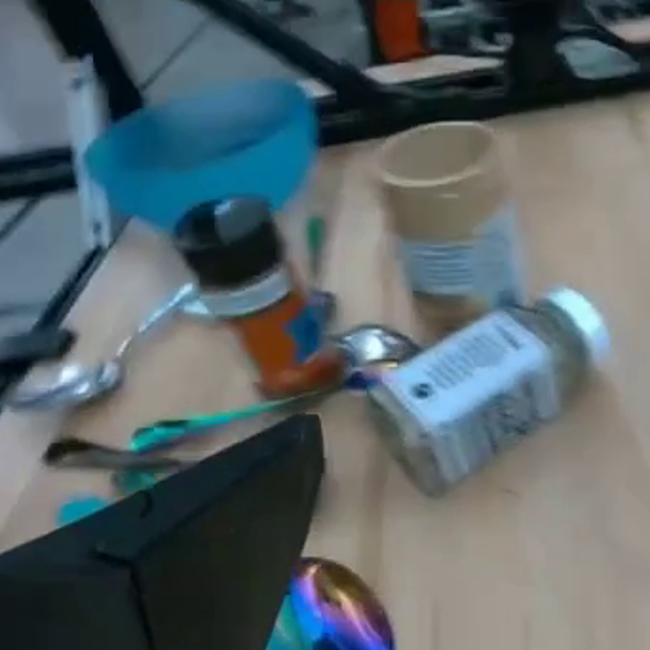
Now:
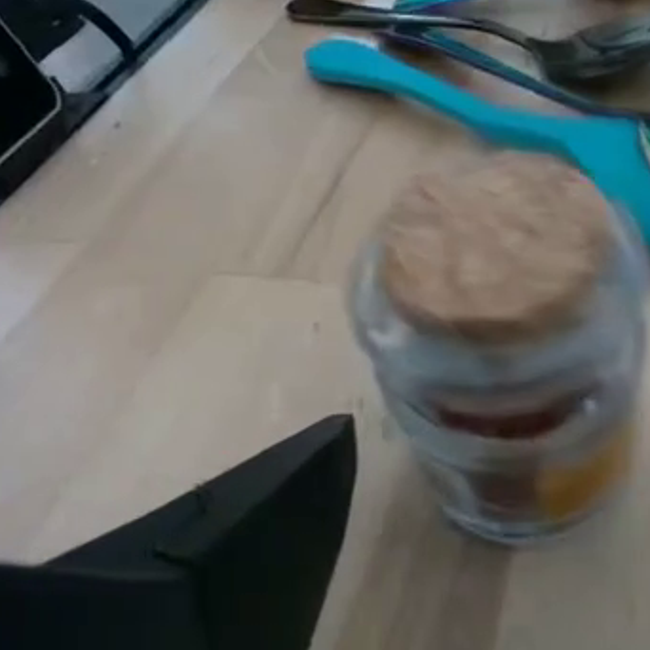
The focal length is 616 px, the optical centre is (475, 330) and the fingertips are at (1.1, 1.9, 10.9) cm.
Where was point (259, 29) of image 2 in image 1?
[22, 481]
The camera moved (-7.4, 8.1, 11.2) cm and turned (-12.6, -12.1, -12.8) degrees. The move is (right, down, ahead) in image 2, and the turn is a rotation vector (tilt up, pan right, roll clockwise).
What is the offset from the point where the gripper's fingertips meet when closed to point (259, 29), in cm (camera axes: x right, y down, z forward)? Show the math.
Match in image 1: (22, 481)
Lens distortion: small
With the camera's turn undone = (22, 481) rotated by (12.6, 12.1, 12.8) degrees = (196, 257)
Parallax in y = 257 - 29 = 228 px
Pixels from centre = 257 - 330 = -73 px
Depth = (focal length · move down - pixels from centre · move ahead) / parallax = (616 · 8.1 - (-73) · 11.2) / 228 = (4989.6 - (-817.6)) / 228 = 5807.2 / 228 = 25.5 cm
Right of the camera ≈ -9.0 cm
Down from the camera ≈ -12.6 cm
From the fingertips = (right, down, depth) - fingertips = (-9.0, -12.6, 25.5) - (1.1, 1.9, 10.9) = (-10.1, -14.5, 14.6) cm
Between the fingers? no
